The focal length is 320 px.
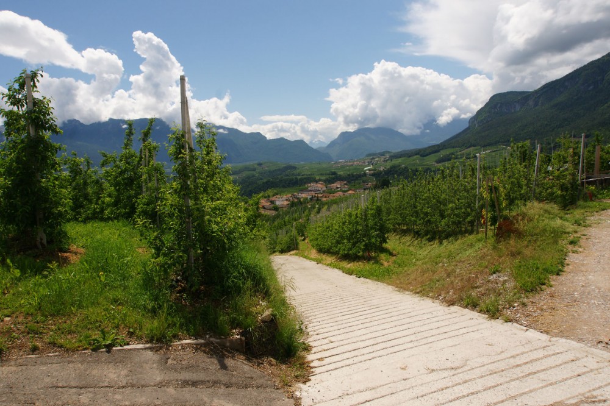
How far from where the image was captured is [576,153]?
1031 inches

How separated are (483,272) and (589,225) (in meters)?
6.31

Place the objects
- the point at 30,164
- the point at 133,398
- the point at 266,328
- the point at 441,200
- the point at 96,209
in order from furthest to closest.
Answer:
the point at 441,200, the point at 96,209, the point at 30,164, the point at 266,328, the point at 133,398

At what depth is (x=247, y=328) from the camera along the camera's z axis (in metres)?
5.37

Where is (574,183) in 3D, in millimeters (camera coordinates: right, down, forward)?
(15409, -1134, 18203)

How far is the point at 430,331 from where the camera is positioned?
20.2ft

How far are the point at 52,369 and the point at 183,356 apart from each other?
152 centimetres

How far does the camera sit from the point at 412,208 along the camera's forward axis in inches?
1163

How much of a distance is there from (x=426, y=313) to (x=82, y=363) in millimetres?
6677

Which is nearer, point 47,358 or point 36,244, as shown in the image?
point 47,358

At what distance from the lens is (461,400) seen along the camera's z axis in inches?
151

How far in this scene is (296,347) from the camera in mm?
5605

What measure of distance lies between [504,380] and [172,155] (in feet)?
20.0

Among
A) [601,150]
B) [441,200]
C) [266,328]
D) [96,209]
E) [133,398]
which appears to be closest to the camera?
[133,398]

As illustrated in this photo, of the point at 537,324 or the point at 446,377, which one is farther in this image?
the point at 537,324

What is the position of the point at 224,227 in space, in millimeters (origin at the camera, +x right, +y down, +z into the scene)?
(-1471, 453, 5836)

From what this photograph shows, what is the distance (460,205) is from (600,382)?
20.8 meters

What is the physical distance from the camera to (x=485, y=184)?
51.1 ft

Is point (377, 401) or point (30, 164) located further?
point (30, 164)

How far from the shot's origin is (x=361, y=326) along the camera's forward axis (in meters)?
6.61

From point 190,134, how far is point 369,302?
21.2 ft

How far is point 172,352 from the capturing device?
15.0 ft

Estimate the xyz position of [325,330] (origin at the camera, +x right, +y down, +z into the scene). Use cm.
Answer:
(43, 268, 666)
